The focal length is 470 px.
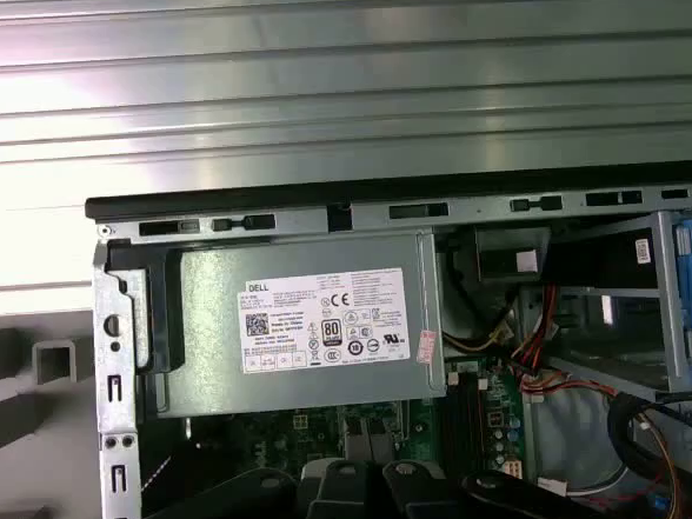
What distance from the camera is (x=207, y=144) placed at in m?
0.376

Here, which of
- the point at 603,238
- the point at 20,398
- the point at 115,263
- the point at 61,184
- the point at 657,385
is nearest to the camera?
the point at 115,263

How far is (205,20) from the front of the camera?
38.1 cm

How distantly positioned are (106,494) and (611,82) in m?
0.458

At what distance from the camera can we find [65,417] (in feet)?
1.161

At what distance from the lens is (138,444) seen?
7.69 inches

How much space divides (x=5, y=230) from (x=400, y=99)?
338 mm

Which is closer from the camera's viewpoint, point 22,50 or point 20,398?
point 20,398

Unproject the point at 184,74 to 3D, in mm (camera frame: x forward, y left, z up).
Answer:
(378, 133, 152)

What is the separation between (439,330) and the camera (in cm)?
21.8

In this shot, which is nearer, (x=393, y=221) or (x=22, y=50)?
(x=393, y=221)

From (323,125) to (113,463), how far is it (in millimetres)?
283

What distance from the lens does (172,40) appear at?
0.379 meters

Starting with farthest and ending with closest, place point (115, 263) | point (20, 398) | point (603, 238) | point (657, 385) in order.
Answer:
point (20, 398) → point (603, 238) → point (657, 385) → point (115, 263)

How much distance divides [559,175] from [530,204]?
0.74 inches

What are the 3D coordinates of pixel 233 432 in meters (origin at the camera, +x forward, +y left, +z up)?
(0.346, 0.084, -0.130)

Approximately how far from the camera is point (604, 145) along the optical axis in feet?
1.289

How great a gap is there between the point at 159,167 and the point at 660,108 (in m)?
0.423

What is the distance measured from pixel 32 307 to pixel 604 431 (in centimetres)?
46.7

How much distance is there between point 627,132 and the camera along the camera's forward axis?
1.294 feet

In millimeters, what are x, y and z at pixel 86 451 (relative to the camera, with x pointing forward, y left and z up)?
(353, 201, -149)

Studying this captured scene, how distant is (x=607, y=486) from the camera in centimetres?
36.5

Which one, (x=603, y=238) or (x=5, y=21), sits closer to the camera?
(x=603, y=238)
